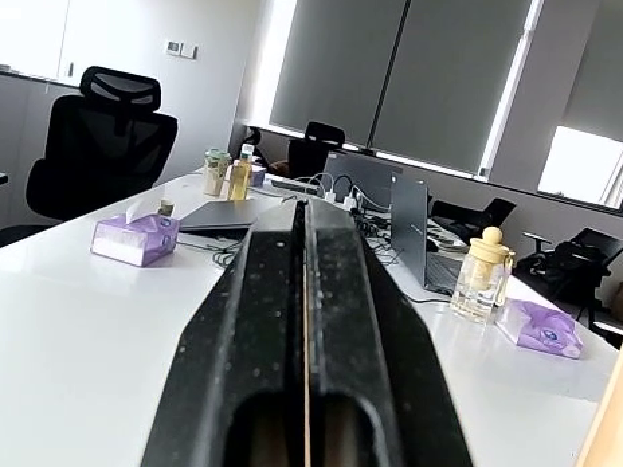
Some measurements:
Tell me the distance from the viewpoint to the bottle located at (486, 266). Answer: Around 787 millimeters
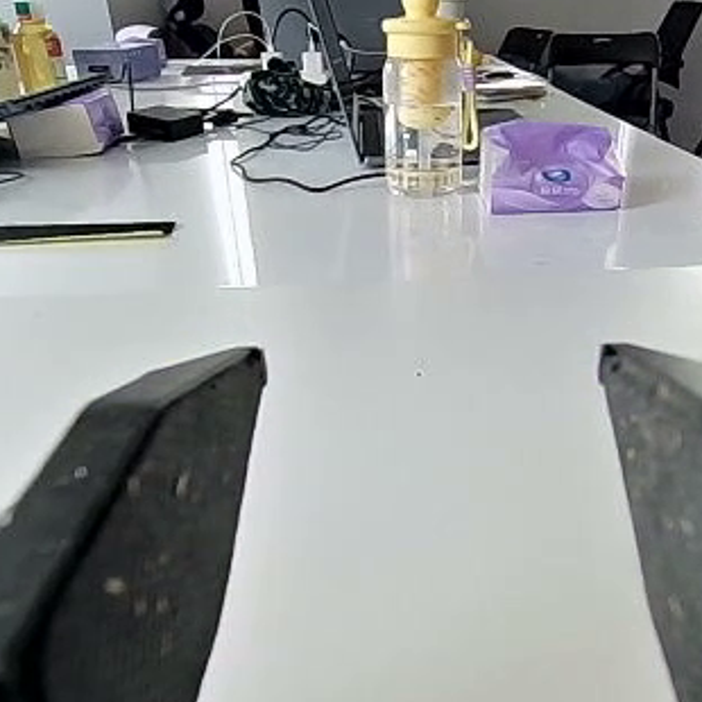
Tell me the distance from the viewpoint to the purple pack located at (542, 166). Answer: Around 599 millimeters
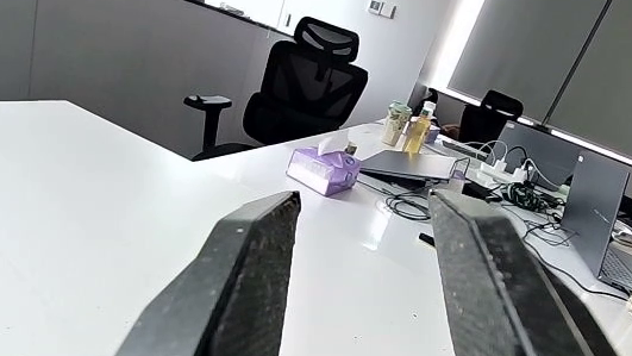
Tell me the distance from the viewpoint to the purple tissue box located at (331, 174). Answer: Around 655 millimeters
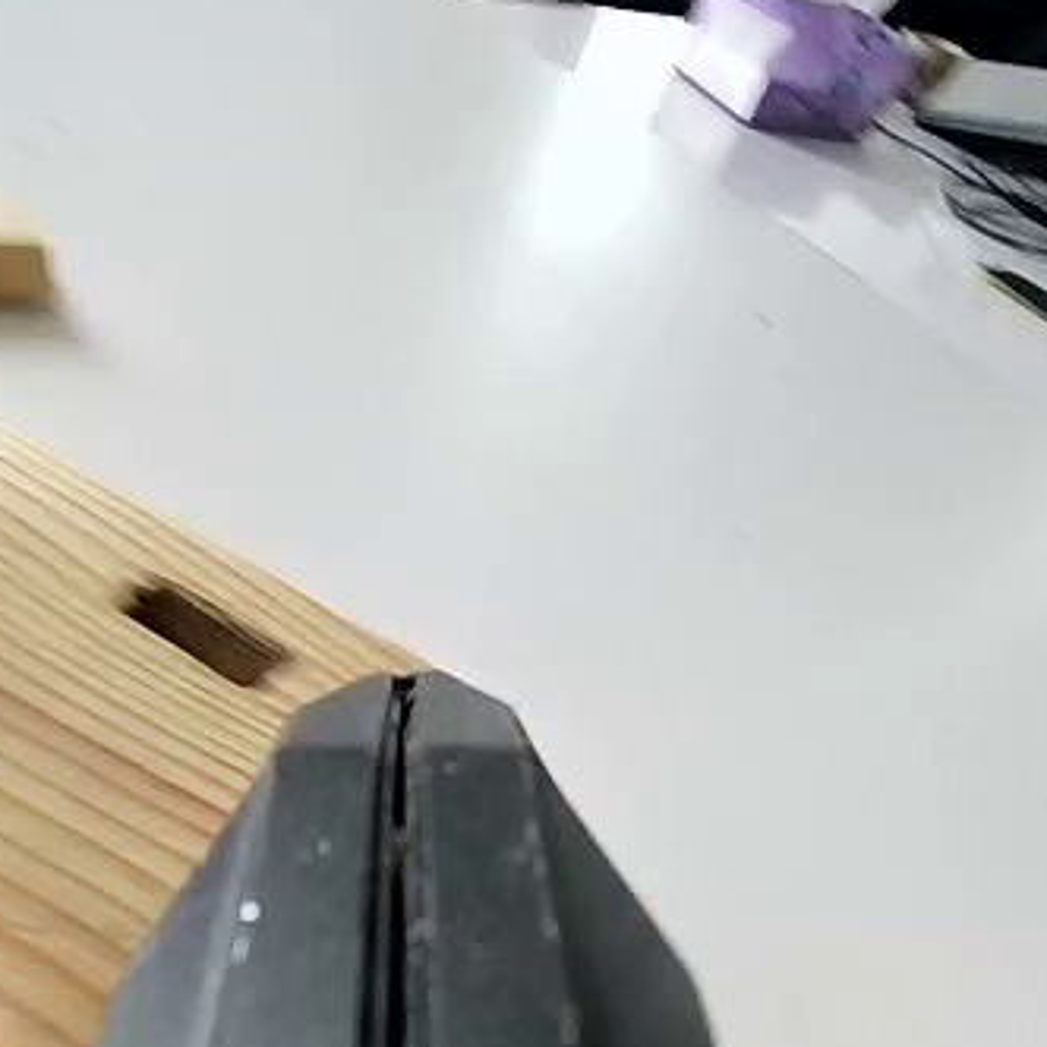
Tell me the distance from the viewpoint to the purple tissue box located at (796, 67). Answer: Around 607 millimeters
